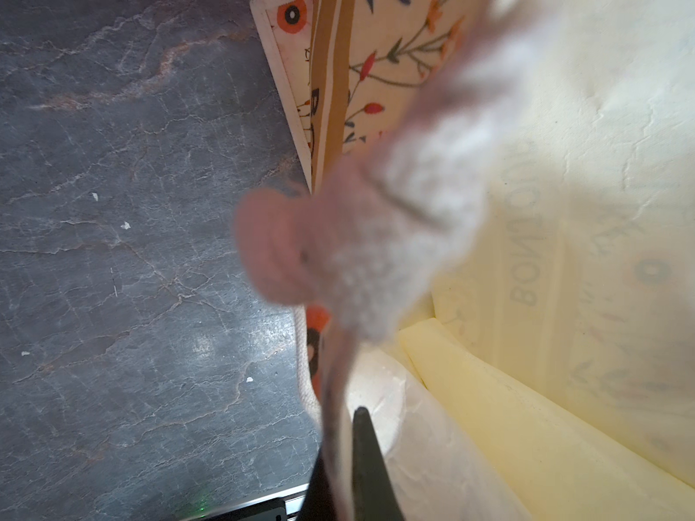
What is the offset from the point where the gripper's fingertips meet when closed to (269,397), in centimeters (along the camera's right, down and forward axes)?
(-8.6, 9.2, 23.4)

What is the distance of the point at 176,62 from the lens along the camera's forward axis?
0.231 metres

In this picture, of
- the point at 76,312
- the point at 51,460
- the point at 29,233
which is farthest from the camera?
the point at 51,460

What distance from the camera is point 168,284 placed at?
271mm

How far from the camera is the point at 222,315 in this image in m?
0.291

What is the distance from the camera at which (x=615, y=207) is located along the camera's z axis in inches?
8.52

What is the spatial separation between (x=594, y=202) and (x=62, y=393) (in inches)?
18.81

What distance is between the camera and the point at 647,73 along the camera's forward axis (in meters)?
0.175

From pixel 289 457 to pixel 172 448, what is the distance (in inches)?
5.06

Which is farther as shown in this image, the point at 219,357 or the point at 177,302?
the point at 219,357

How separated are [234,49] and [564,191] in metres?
0.285

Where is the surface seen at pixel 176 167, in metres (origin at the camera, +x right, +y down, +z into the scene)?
(-0.146, -0.074, 0.249)

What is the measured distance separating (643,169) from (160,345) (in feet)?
1.369

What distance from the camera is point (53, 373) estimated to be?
263 mm

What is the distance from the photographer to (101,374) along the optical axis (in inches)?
10.80

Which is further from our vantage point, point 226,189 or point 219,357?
point 219,357

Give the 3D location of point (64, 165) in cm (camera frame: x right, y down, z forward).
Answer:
(-22.2, -7.0, 22.9)

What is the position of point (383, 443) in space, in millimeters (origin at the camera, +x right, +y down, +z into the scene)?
(20, 94, 161)

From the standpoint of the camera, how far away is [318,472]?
2.74 inches

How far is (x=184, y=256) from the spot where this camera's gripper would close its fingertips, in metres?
0.235

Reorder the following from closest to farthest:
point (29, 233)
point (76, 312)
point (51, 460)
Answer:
1. point (29, 233)
2. point (76, 312)
3. point (51, 460)

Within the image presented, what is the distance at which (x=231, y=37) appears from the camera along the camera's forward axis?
0.237 metres

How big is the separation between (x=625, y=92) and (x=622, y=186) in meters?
0.060

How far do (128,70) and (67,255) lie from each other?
0.149 m

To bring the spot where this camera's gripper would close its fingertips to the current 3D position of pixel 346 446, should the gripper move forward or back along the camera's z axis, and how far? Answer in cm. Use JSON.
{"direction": "back", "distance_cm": 1.9}

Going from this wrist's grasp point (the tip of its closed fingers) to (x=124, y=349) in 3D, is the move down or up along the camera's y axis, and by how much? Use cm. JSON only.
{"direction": "down", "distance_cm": 2.8}

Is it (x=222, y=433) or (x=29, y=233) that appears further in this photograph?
(x=222, y=433)
